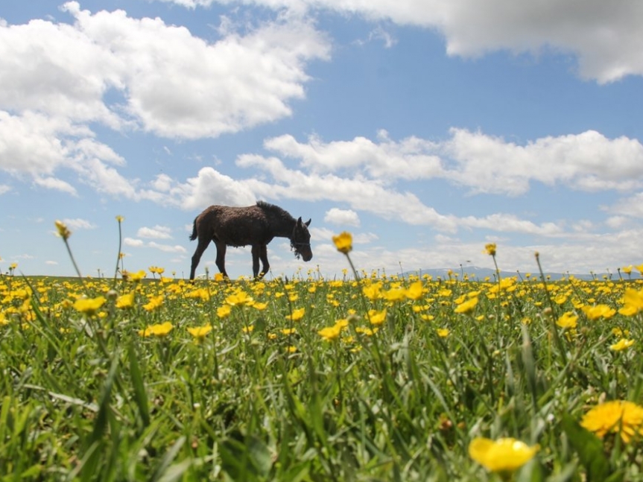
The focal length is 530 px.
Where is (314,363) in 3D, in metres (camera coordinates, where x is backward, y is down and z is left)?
(-2.57, 0.59, 0.03)

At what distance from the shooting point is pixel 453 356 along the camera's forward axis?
7.54 feet

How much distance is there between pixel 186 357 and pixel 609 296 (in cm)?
529

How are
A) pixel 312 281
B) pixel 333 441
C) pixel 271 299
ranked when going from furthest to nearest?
pixel 312 281, pixel 271 299, pixel 333 441

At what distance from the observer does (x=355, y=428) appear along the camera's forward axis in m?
1.77

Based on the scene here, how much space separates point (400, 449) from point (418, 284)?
2.62 feet

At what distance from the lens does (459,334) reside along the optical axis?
3.16 metres

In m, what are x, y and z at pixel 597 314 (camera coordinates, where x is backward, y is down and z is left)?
(-2.16, 0.29, -1.10)

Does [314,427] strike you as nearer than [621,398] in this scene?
Yes

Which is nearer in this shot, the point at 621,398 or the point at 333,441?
the point at 333,441

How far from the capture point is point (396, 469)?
4.23ft

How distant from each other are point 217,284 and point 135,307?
4.18 metres

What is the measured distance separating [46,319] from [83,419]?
1.48 m

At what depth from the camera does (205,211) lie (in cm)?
1900

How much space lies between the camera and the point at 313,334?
348cm

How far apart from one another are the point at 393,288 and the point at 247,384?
33.4 inches

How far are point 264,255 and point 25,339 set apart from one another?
15.5 metres

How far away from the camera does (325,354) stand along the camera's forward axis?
9.14 ft

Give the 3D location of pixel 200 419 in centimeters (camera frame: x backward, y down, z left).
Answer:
(-154, 52, 35)

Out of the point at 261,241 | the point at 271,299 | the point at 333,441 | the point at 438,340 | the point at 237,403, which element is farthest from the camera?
the point at 261,241

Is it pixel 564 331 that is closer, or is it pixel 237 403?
pixel 237 403

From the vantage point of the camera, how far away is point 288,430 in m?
1.56

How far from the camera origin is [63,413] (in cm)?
184
